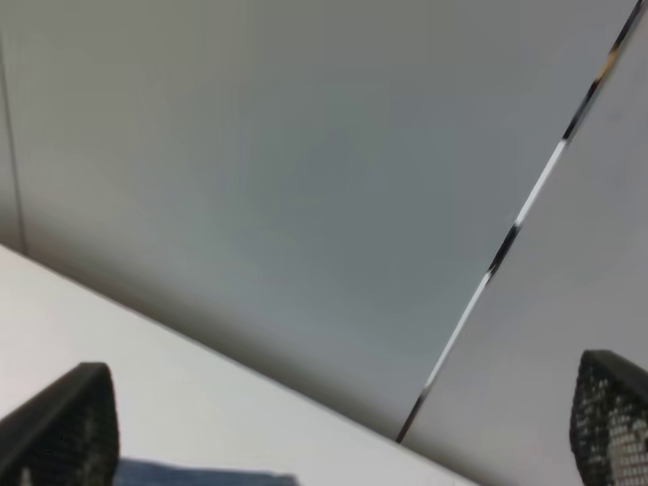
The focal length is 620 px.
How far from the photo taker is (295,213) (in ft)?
1.434

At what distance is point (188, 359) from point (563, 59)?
36.5 centimetres

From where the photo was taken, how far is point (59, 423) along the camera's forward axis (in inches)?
3.58

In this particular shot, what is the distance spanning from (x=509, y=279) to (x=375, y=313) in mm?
105

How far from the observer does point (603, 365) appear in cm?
10.3

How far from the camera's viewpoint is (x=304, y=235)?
1.461ft

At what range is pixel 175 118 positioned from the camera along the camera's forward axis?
17.08 inches

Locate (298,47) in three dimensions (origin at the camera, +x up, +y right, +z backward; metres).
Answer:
(0.115, -0.015, -0.367)

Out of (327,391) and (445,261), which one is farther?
(327,391)

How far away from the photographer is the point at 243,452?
0.469 metres

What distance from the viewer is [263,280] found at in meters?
0.487

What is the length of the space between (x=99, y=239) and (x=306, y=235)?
0.682ft

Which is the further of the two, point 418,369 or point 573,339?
point 418,369

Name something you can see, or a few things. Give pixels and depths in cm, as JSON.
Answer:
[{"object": "pale grey panelled wall", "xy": [305, 152], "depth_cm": 40.5}]

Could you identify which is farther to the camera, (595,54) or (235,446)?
(235,446)

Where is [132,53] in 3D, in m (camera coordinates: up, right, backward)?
(0.126, -0.127, -0.417)

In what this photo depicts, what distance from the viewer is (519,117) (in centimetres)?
33.8

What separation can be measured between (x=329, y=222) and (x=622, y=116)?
19.2cm
